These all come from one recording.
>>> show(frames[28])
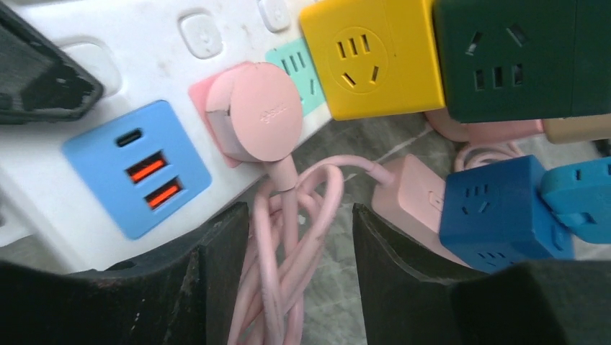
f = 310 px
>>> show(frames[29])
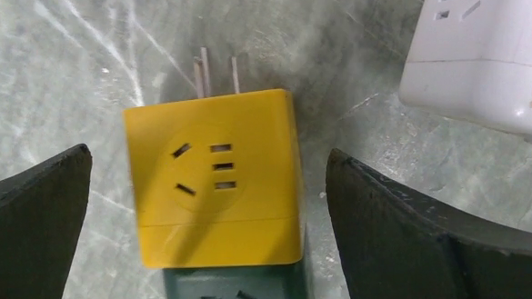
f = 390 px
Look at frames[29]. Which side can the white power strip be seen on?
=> Right
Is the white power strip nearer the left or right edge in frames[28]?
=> Left
